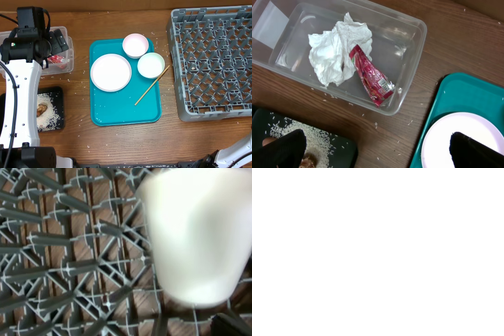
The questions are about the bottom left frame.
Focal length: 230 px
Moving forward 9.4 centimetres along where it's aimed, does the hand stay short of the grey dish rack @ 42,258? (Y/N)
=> Y
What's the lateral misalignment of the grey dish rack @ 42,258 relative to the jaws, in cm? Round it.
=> 8 left
